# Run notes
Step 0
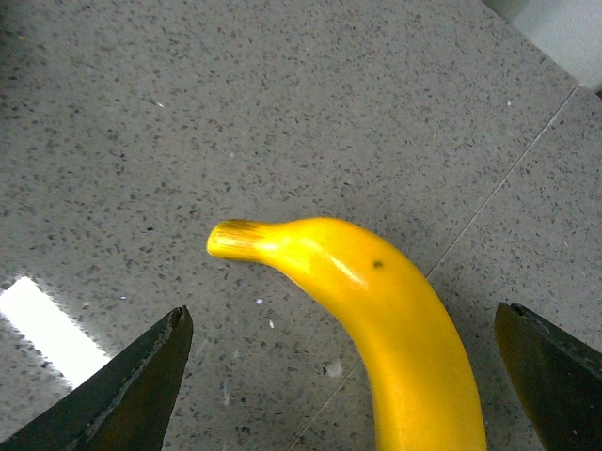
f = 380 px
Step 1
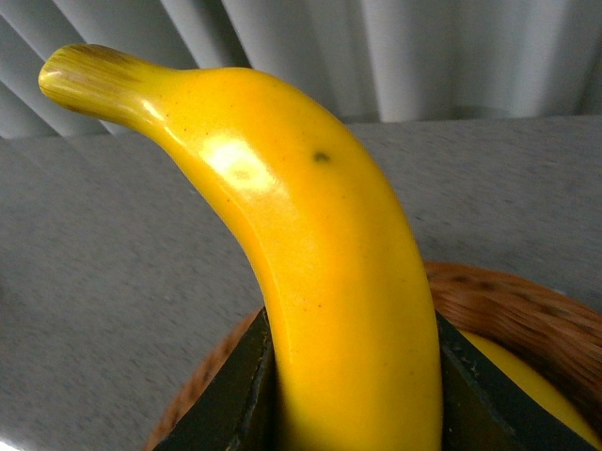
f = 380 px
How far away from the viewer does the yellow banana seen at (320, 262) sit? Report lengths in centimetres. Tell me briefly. 7.0 cm or so.
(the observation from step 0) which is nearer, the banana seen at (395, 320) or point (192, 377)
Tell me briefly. Looks like the banana seen at (395, 320).
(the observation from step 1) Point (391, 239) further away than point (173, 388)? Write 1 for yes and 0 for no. 0
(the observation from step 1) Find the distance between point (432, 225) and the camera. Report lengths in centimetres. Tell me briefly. Close to 27.2 cm.
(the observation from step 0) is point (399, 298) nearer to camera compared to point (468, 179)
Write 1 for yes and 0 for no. 1
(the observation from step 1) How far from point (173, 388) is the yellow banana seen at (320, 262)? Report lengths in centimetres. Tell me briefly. Looks like 24.8 cm.
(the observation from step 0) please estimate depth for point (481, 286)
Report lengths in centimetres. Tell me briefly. The depth is 18.0 cm.
